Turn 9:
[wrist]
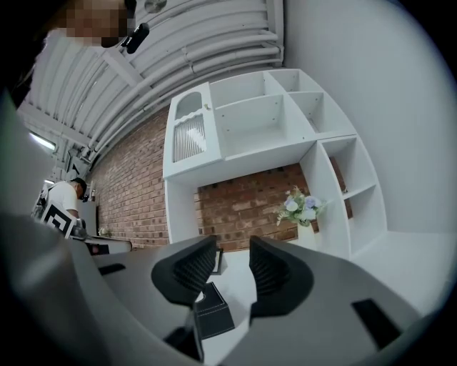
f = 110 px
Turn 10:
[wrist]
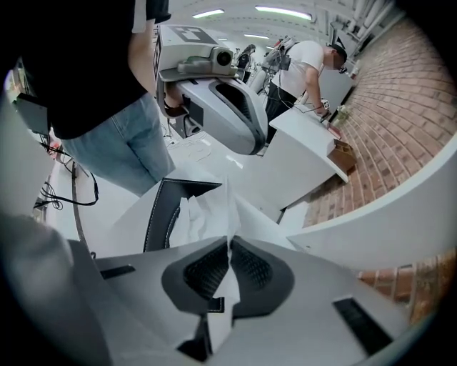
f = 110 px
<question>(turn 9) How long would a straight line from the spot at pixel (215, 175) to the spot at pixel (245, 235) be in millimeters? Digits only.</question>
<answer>396</answer>
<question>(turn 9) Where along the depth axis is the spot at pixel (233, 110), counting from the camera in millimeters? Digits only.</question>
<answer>520</answer>
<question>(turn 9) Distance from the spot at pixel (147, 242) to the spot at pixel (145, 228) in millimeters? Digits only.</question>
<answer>123</answer>
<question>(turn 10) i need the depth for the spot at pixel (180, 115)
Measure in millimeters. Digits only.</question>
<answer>121</answer>
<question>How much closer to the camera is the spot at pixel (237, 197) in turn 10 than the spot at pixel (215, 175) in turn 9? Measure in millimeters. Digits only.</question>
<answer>268</answer>
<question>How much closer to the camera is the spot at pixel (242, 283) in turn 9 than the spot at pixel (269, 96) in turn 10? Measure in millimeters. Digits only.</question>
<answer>370</answer>
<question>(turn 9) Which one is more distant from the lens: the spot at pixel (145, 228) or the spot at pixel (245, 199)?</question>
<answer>spot at pixel (145, 228)</answer>
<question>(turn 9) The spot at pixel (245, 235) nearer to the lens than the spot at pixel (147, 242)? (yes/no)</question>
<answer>yes</answer>
